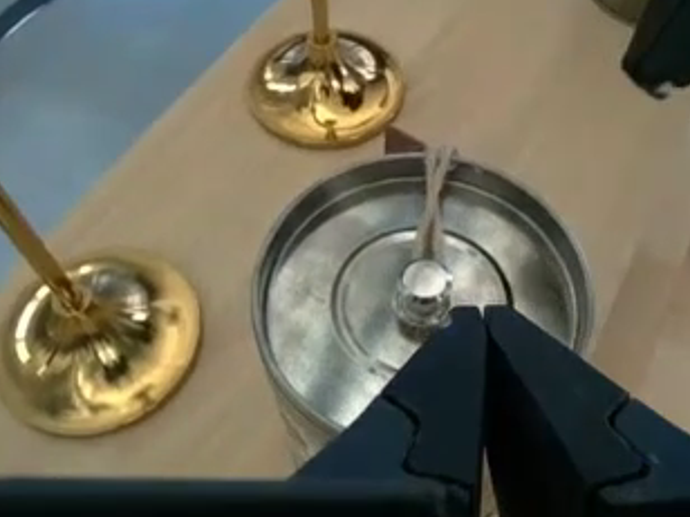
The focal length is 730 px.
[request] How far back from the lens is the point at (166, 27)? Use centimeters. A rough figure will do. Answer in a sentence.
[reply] The estimated depth of the point at (166, 27) from the camera is 178 cm.
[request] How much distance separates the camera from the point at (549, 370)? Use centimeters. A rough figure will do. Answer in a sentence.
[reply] Looking through the camera, the point at (549, 370) is about 8 cm away.
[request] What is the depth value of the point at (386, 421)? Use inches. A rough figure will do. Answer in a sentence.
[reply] The point at (386, 421) appears at a camera distance of 3 in.
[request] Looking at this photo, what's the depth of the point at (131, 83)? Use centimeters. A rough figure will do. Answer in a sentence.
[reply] In camera coordinates, the point at (131, 83) has a depth of 169 cm.
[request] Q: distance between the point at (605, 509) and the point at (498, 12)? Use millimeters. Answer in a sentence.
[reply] The actual distance between the point at (605, 509) and the point at (498, 12) is close to 317 mm.
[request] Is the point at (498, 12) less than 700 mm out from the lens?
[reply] yes
